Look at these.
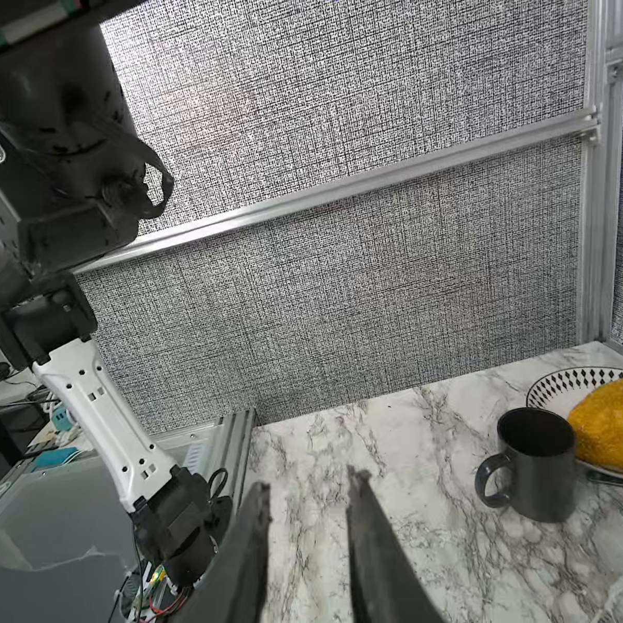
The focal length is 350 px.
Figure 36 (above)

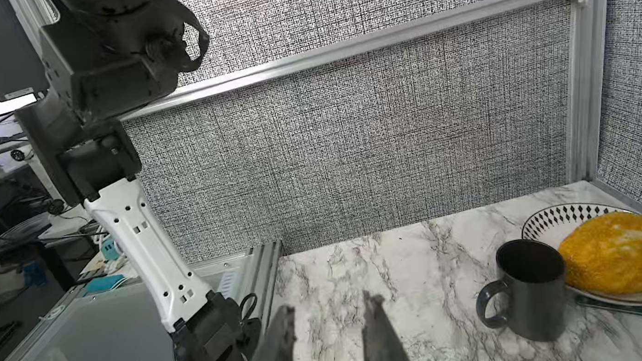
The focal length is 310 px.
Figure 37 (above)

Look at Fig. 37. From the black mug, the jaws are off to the left as seen in the photo.
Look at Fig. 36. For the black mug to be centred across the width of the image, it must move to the left.
